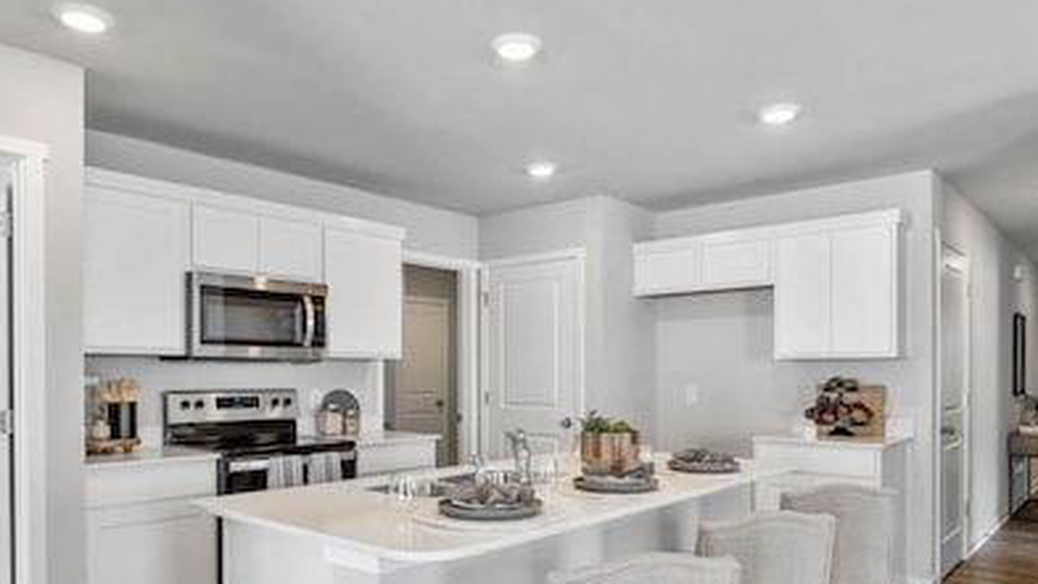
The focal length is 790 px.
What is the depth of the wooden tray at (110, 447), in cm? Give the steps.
Edge pixels: (86, 446), (141, 446)
Actual size ≈ 26.1 cm
Size in the image = 141 - 86 = 55 px
Distance = focal length × actual size / size in the image = 790 × 26.1 / 55 = 374.9 cm
